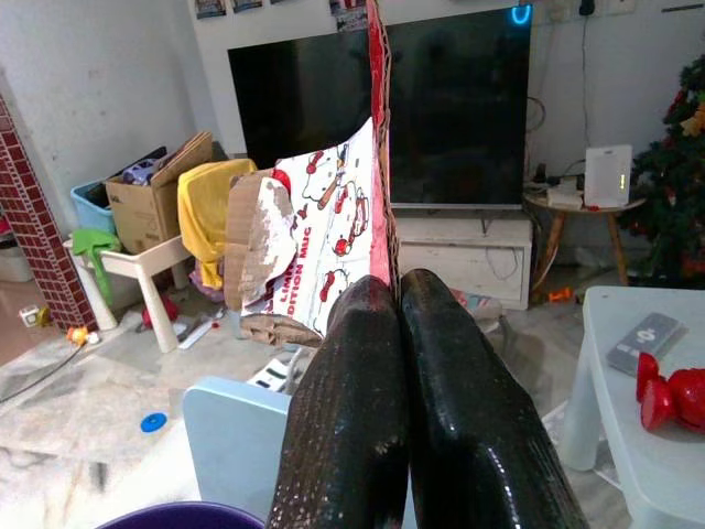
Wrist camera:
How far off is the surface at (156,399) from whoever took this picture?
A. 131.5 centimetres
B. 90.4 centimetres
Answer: A
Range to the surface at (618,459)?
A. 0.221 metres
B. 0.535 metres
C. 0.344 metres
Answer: B
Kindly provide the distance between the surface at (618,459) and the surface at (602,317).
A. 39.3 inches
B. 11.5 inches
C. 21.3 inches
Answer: B
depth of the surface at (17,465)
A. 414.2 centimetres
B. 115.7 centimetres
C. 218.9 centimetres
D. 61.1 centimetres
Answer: B
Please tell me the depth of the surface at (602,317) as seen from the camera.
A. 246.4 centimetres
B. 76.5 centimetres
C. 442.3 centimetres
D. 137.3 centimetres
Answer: B
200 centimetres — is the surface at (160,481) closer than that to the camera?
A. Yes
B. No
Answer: A
